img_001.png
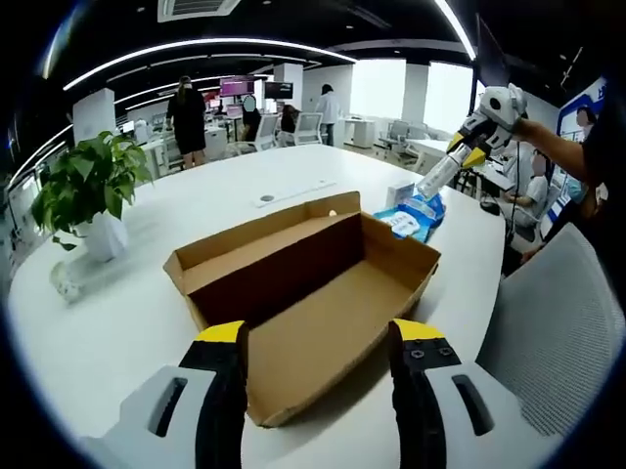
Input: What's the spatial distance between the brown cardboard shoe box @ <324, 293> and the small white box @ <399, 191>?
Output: 0.371 m.
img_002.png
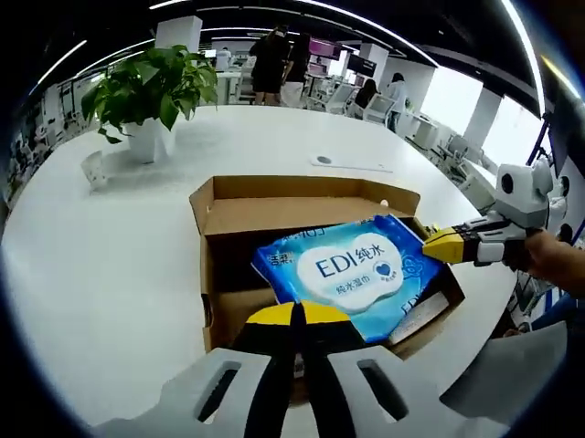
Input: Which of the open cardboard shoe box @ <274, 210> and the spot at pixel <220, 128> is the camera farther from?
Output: The spot at pixel <220, 128>.
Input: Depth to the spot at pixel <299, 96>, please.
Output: 2.443 m.
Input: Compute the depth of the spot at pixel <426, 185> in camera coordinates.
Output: 0.577 m.
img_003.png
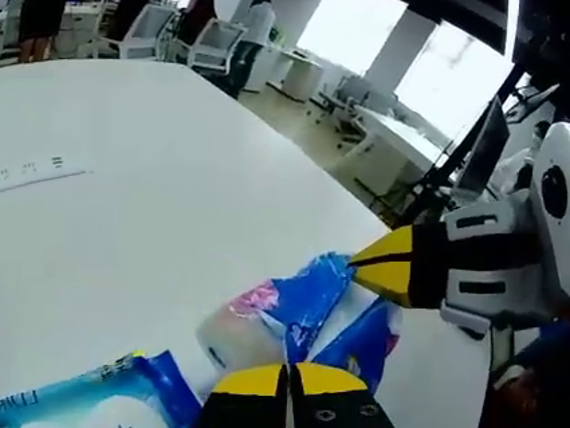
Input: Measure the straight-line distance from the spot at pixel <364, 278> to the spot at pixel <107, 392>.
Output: 0.173 m.
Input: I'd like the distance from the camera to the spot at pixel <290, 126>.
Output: 3.284 m.
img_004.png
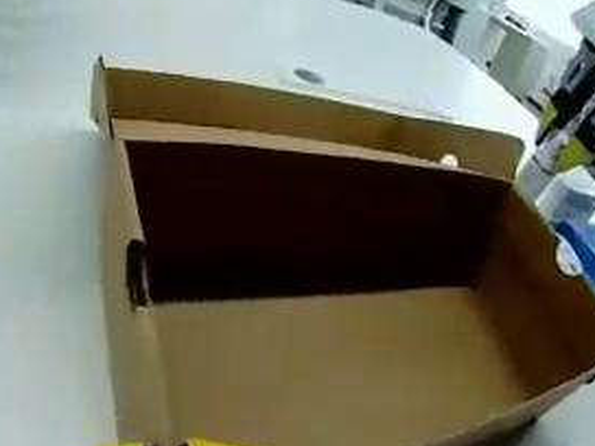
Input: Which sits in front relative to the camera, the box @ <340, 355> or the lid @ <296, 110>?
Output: The box.
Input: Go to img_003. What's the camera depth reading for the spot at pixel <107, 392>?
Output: 0.118 m.
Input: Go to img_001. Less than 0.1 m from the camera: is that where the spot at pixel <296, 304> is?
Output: No.
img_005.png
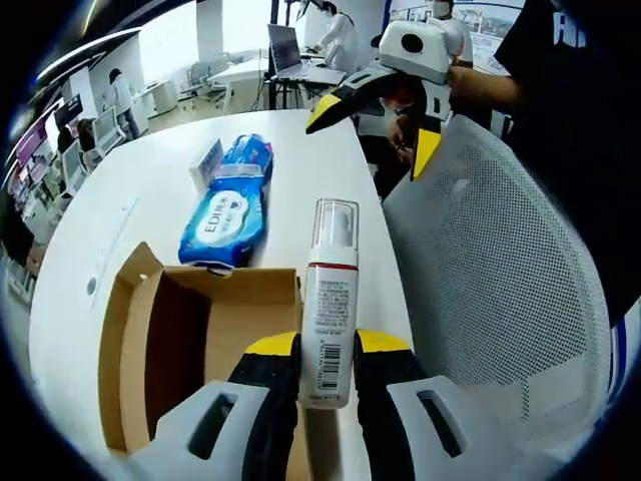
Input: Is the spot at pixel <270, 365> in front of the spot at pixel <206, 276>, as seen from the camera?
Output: Yes.
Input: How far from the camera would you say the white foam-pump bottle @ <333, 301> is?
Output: 0.102 m.
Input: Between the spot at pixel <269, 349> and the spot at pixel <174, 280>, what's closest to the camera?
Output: The spot at pixel <269, 349>.
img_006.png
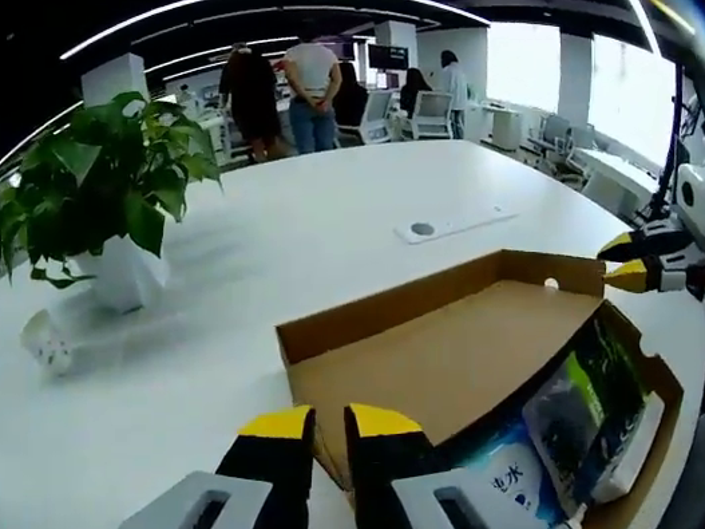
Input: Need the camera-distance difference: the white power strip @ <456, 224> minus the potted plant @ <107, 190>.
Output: 0.279 m.
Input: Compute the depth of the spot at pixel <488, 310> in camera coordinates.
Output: 0.271 m.
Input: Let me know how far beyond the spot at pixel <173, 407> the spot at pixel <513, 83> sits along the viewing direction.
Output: 3.590 m.
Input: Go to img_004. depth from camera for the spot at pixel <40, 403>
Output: 0.176 m.
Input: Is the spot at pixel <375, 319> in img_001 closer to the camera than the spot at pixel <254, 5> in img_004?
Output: Yes.
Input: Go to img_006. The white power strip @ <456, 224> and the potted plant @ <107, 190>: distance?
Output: 0.531 m.
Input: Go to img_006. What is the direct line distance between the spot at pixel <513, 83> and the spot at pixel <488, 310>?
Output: 5.694 m.
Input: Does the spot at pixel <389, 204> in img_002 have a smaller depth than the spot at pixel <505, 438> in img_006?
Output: No.
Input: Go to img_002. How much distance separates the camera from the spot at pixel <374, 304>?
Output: 0.140 m.
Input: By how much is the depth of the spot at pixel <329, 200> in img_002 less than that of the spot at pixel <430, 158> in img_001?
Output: 2.003 m.
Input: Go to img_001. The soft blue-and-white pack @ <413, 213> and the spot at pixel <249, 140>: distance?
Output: 2.521 m.
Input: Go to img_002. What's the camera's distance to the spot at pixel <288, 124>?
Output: 0.698 m.
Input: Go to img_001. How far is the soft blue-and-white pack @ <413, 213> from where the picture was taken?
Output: 0.468 m.
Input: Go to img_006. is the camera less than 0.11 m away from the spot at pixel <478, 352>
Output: No.
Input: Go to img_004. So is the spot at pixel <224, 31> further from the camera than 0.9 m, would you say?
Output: No.
